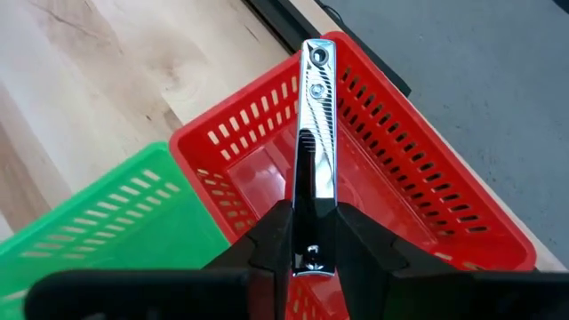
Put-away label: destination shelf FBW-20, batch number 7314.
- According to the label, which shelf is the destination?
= The destination shelf is FBW-20.
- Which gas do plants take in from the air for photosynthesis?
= Plants take in carbon dioxide for photosynthesis.
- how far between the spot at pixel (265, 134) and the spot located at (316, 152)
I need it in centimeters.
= 10.2
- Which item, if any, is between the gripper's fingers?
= A slim, shiny silver metal object
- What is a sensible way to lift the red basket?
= Grip the rim and keep it level
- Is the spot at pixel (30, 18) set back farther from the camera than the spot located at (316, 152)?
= yes
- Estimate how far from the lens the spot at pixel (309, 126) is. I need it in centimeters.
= 10.4
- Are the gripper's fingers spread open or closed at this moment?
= The gripper is closed on an object.
